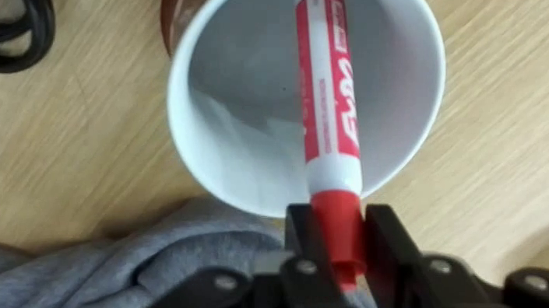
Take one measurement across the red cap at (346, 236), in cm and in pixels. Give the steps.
Real span: about 2.6 cm
Opposite edges: (331, 189), (359, 275)
Span in pixels = sqrt((359 - 331)^2 + (275 - 189)^2) = 90 px
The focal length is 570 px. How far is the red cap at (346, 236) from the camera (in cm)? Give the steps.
Distance from the camera = focal length * real span / span in pixels = 570 * 2.6 / 90 = 16.5 cm
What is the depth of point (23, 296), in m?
0.284
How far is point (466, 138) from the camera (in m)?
0.315
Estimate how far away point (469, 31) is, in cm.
28.0
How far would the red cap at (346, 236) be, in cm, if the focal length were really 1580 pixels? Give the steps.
Distance from the camera = focal length * real span / span in pixels = 1580 * 2.6 / 90 = 45.6 cm
